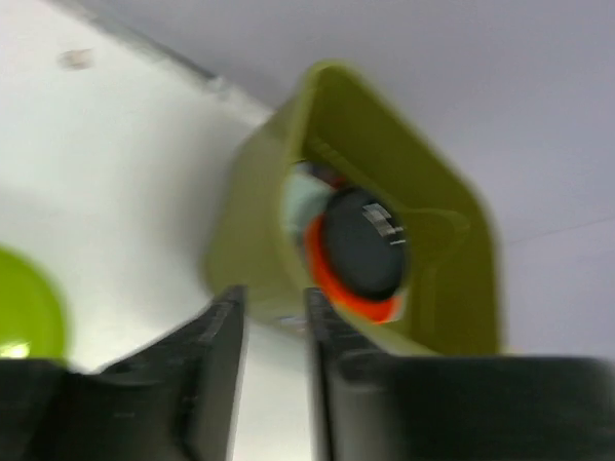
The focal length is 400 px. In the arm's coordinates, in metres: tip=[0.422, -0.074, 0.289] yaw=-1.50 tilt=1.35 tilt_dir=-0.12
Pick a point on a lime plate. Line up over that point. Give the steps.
Lime plate: at (14, 307)
Spot straight below the gripper: (72, 361)
Gap right in the image ≈ -0.051 m
Gap up in the image ≈ 0.038 m
Image right, in the arm's axes = (cos(yaw), sin(yaw)) = (cos(-1.50), sin(-1.50)) = (0.071, -0.997)
Image up, in the arm's axes = (-sin(yaw), cos(yaw)) = (0.997, 0.071)
Move = gap right × image right + gap up × image up = -0.051 × (0.071, -0.997) + 0.038 × (0.997, 0.071) = (0.034, 0.054) m
Goal = tip + move = (0.422, -0.074) + (0.034, 0.054) = (0.456, -0.020) m
Length of the move = √(0.034² + 0.054²) = 0.064 m
Lined up before the move (within 0.02 m)? 0.064 ≥ 0.02, so no
